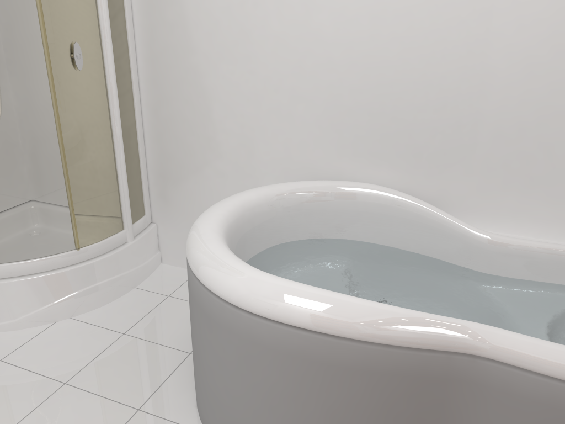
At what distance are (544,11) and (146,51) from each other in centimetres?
165

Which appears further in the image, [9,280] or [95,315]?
[95,315]

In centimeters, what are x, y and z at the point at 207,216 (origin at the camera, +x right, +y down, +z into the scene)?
(-25, 1, 165)

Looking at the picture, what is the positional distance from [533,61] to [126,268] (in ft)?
6.39

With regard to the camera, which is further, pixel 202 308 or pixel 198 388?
pixel 198 388

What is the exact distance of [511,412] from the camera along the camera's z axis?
1.21m

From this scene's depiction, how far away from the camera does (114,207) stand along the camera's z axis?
7.53 feet

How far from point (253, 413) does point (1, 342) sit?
1289 mm

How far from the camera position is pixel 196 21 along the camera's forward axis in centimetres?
214

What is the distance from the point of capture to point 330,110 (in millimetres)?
2047

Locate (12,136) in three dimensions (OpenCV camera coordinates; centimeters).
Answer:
(-151, -42, 273)

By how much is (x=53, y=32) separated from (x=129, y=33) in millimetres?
427

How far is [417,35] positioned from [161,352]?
5.23 ft

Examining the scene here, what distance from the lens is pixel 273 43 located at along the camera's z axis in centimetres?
204

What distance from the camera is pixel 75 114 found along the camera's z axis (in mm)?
2009

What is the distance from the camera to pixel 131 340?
2065mm

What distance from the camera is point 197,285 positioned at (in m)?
1.40

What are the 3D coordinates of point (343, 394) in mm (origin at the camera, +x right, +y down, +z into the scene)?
(154, 461, 1236)

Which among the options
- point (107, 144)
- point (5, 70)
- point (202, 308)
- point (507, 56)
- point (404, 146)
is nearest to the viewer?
point (202, 308)

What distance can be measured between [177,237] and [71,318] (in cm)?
66

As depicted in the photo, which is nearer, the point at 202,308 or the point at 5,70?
the point at 202,308

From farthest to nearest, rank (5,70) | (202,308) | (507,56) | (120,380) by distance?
(5,70) > (120,380) > (507,56) > (202,308)

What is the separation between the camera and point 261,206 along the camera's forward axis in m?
1.86
